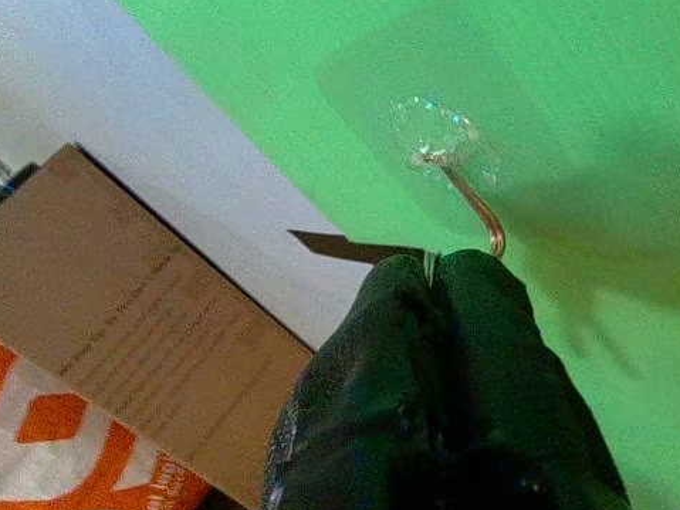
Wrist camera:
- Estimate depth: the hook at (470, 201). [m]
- I'd say 0.115 metres.
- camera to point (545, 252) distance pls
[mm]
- Close to 112 millimetres.
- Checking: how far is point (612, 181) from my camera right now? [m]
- Roughly 0.085 metres from the viewpoint.
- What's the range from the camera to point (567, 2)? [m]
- I'd say 0.066 metres.
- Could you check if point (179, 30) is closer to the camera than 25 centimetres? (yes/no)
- yes
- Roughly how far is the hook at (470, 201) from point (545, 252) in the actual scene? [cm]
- It's about 1.8 centimetres.
